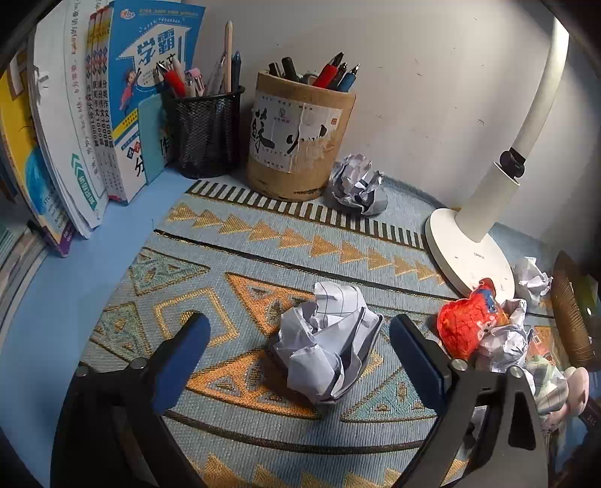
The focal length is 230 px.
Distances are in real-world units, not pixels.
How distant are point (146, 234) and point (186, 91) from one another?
148 mm

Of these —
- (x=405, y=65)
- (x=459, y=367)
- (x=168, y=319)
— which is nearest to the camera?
(x=459, y=367)

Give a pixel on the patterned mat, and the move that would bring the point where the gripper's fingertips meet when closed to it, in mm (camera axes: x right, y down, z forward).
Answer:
(233, 233), offset (-55, -50, 63)

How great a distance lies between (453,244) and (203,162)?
29.7 cm

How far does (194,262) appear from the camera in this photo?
167mm

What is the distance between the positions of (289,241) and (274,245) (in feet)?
0.047

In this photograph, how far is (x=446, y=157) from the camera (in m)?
0.247

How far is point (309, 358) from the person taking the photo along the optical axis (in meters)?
0.096

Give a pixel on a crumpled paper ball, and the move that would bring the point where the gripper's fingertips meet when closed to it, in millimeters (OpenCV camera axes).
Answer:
[328, 339], offset (14, 7, -27)

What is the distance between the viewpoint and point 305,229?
0.213 m

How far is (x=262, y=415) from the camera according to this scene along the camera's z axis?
4.21 inches

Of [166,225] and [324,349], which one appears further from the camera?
[166,225]

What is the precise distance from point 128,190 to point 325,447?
10.81 inches

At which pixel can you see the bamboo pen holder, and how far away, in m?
[298, 138], 0.183 m

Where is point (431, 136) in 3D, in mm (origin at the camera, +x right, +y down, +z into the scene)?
(170, -146, 233)

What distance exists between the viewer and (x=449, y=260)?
0.659 ft

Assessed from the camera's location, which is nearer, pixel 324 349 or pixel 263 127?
pixel 324 349

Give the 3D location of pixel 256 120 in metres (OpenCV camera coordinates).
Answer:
(-0.038, -0.120, 0.186)

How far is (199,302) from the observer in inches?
5.77

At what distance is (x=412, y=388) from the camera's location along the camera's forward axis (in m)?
0.128
